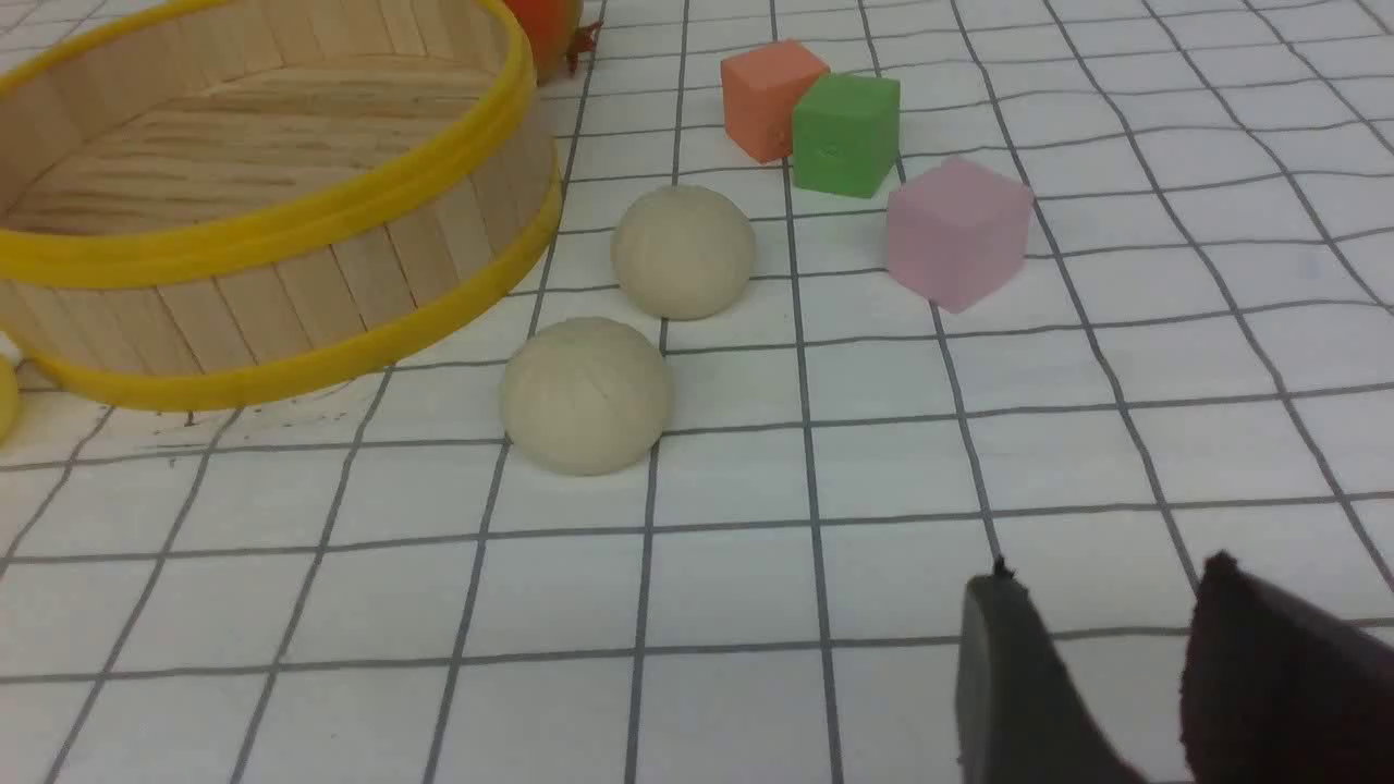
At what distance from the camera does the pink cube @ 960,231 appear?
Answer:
321 mm
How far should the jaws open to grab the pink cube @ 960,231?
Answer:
52 mm
